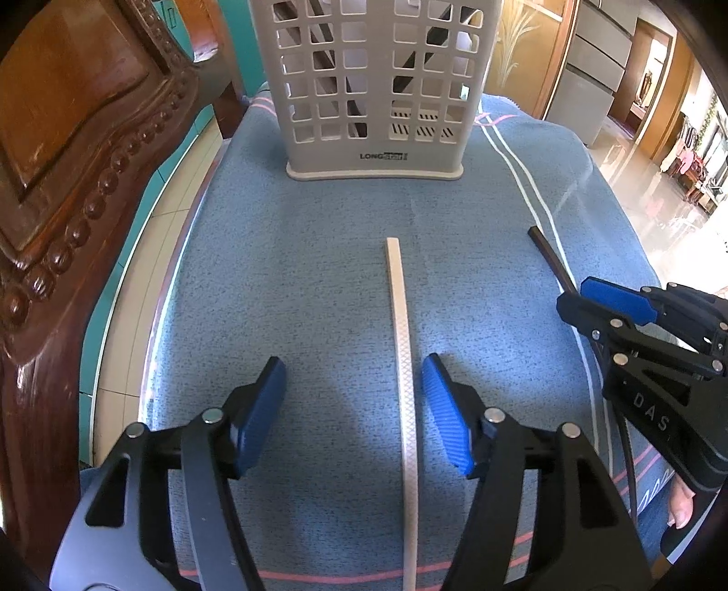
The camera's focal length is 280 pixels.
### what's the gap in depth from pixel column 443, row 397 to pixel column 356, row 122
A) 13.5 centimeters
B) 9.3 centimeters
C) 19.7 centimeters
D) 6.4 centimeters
D)

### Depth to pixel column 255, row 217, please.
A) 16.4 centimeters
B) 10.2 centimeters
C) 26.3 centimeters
A)

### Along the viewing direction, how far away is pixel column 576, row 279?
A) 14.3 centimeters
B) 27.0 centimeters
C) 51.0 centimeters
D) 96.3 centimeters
A)

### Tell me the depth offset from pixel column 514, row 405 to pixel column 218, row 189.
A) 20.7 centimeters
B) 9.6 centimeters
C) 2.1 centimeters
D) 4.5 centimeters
D)

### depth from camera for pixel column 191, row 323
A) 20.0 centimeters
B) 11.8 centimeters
B)

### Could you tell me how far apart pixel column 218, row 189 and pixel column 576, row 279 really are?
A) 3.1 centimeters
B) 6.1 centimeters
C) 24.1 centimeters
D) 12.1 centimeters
C)

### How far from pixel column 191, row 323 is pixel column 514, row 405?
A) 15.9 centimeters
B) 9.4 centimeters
A)

